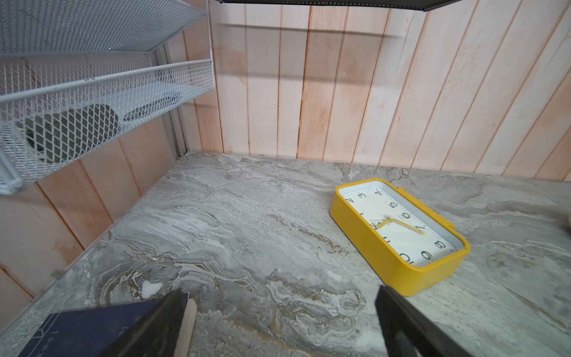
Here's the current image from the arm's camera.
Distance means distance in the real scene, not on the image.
Compute the norm of the vector from the point at (438, 143) to the point at (257, 85). The vector from the point at (438, 143) to the point at (257, 85) has a length of 41.0 centimeters.
What's the distance from my viewpoint to the point at (239, 88)? From where the picture was taken, the point at (239, 88) is about 41.6 centimeters away.
Guess how far the point at (257, 85) is from the lens. The point at (257, 85) is at a depth of 41.2 centimeters.
closer to camera: the point at (126, 247) or the point at (409, 47)? Between the point at (126, 247) and the point at (409, 47), the one closer to the camera is the point at (126, 247).
Estimate depth: the point at (438, 143). The z-distance from the camera to the point at (438, 143) is 43.9 centimeters.
Where along the depth axis is the point at (358, 169), counting from the camera? The camera depth at the point at (358, 169) is 42.6 centimeters.
